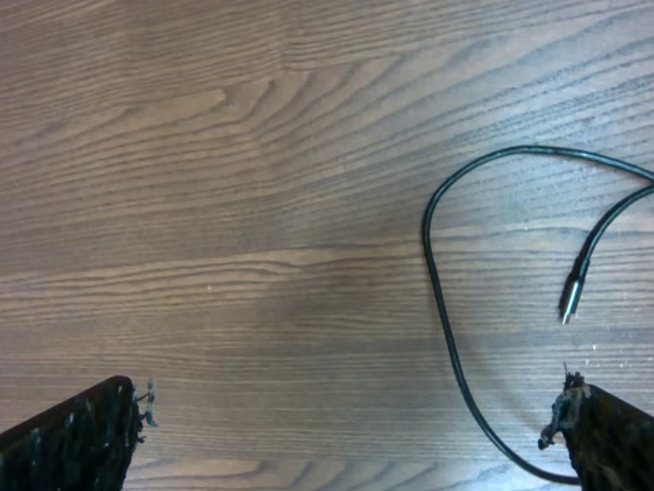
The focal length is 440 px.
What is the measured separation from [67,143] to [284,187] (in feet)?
0.630

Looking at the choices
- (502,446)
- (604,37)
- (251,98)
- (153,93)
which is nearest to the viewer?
(604,37)

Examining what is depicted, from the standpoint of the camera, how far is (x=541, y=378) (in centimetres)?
28.3

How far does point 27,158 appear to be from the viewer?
0.387 meters

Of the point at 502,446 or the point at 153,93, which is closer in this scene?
the point at 502,446

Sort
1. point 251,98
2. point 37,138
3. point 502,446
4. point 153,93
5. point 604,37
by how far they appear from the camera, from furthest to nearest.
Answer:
point 37,138 > point 153,93 > point 251,98 > point 502,446 > point 604,37

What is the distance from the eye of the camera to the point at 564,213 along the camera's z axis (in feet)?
0.887

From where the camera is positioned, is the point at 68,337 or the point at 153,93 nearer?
the point at 153,93

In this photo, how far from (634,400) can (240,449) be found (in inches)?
11.17

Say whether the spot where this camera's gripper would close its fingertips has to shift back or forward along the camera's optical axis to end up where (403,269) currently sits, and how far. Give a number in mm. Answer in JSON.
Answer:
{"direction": "forward", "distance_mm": 208}

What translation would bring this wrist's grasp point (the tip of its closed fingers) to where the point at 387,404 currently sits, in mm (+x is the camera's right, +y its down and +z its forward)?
(38, 80, 219)

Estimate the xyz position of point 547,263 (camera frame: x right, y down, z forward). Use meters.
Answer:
(0.142, 0.012, 0.276)

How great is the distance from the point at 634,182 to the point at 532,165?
0.061 m

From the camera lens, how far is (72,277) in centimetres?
38.4

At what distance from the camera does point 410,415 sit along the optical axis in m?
0.310

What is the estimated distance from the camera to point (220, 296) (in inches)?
13.59

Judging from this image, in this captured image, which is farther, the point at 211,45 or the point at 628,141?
the point at 211,45

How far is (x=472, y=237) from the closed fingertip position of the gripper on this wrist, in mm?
217

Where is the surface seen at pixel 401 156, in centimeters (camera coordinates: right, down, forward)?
(5.1, -6.0, 29.7)

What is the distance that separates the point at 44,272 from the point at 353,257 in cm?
27.2

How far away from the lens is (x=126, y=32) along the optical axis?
35.0 centimetres

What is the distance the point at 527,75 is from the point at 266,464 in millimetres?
336

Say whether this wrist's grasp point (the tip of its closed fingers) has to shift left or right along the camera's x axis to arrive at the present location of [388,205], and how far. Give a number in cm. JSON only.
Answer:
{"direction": "right", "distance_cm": 3.7}

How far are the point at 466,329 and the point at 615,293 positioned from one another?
9.5cm

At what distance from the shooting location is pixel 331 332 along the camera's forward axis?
1.055 ft

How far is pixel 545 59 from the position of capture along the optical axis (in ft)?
0.873

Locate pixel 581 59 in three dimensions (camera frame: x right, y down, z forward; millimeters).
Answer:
(156, -114, 260)
